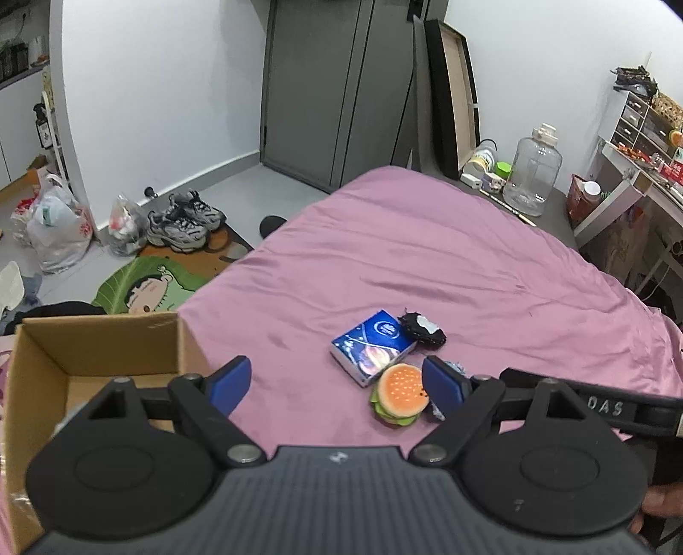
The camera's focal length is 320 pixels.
Input: Checking: how far is point (351, 353) from my camera right now?
Output: Somewhere near 29.2 cm.
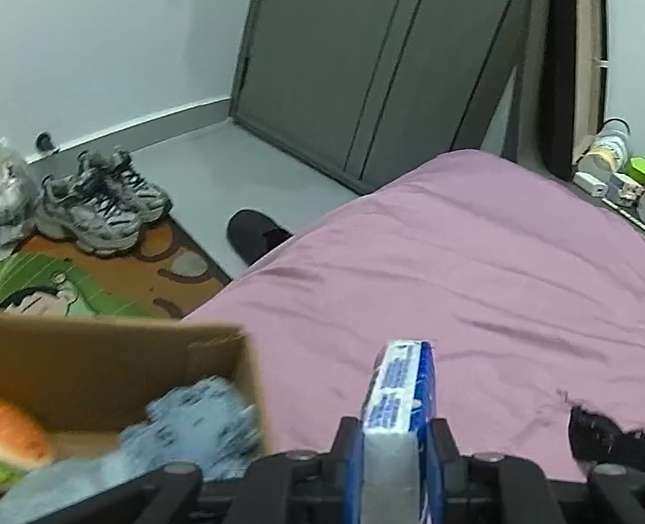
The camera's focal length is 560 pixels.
Input: Checking: how far is point (166, 71) from my camera right now?
Output: Somewhere near 140.3 cm.
